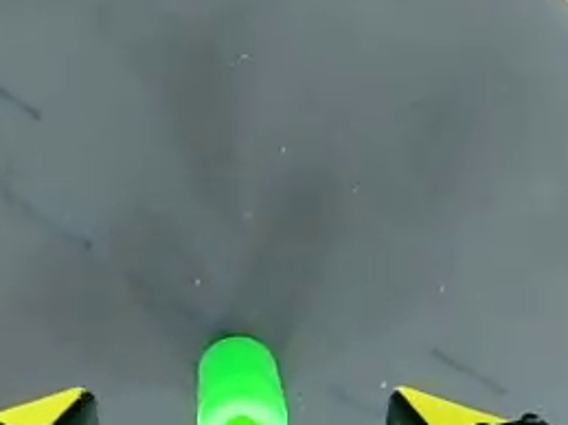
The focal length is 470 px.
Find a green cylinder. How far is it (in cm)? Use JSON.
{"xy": [240, 421], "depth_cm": 11.2}
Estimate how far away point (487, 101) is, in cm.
16.7
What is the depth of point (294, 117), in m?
0.163
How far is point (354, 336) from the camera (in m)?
0.165
